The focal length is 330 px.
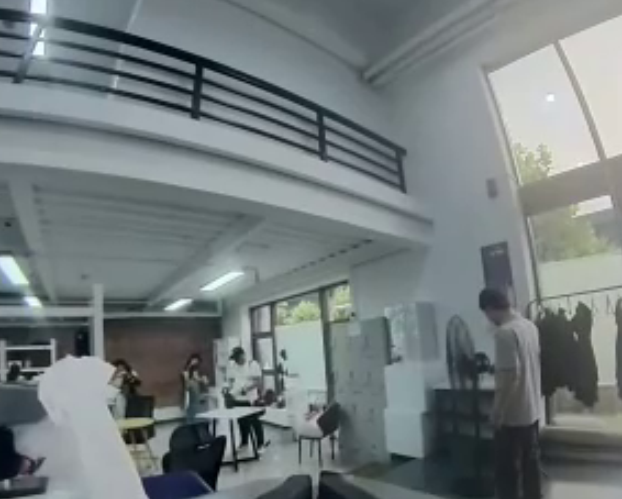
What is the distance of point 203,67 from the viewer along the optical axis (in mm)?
2742

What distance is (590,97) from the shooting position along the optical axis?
9.125ft

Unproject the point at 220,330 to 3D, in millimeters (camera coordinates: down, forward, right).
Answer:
(1418, 5639, -1614)

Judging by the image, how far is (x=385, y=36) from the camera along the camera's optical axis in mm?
4388

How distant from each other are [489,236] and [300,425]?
10.994ft

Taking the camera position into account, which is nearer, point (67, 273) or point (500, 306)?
point (500, 306)

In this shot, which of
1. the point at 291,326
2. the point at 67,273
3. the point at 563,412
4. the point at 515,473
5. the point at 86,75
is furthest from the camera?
the point at 291,326

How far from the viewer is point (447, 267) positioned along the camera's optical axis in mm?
3565

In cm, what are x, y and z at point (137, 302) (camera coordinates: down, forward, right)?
(83.7, 528.7, -300.0)

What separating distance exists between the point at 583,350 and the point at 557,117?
243.4 cm

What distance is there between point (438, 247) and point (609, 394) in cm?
233.2

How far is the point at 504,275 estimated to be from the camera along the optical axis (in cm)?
307.2

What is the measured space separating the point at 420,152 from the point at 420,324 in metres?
2.149

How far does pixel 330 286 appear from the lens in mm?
5164

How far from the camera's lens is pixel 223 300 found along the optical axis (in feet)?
18.394

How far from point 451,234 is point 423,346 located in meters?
1.305

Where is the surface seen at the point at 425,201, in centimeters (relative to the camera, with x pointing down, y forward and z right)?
(-60.9, 392.3, 137.6)

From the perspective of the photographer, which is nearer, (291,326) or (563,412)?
(563,412)

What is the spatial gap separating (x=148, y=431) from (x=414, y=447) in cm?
348.1

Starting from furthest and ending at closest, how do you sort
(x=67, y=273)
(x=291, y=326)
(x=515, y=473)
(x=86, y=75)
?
(x=291, y=326) → (x=67, y=273) → (x=86, y=75) → (x=515, y=473)

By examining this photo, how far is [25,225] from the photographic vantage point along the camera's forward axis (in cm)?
236.3

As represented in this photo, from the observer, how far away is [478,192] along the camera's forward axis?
11.319 ft
